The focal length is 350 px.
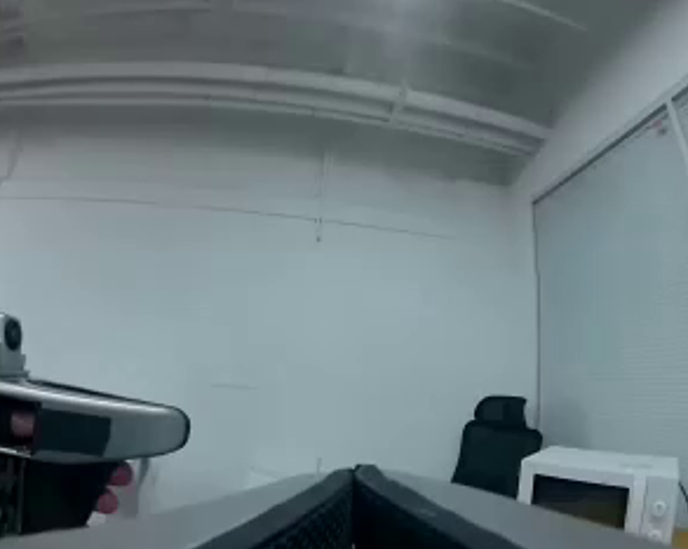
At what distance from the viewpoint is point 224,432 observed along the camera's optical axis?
1.864 metres

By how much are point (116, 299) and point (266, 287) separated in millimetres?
956

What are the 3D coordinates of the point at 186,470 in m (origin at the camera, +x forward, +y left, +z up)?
(1.775, 0.917, -1.116)

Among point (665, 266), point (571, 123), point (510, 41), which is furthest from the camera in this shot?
point (510, 41)

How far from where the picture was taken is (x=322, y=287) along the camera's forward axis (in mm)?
2151

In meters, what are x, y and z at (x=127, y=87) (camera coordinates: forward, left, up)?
(1.891, 1.344, 1.169)

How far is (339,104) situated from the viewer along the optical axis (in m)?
2.015

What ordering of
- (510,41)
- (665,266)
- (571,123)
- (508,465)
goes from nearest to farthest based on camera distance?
(665,266)
(508,465)
(571,123)
(510,41)

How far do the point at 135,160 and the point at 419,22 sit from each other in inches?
84.21

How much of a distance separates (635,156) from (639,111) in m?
0.212

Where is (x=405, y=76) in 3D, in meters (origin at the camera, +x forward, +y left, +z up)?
(2.378, -0.432, 1.452)

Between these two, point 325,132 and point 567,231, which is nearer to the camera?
point 567,231

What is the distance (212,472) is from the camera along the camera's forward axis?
1792mm

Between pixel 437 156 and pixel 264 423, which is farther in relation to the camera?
pixel 437 156

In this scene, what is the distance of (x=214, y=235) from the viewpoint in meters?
2.164

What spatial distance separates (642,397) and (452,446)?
1.139m

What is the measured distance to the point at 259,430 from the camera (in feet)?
6.195

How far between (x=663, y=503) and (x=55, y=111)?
3956 mm

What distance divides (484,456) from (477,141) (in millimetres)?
1955

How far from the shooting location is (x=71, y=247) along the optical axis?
2.030 m

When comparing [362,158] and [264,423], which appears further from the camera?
[362,158]

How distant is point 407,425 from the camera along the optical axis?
6.468ft

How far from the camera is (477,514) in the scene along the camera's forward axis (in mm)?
69
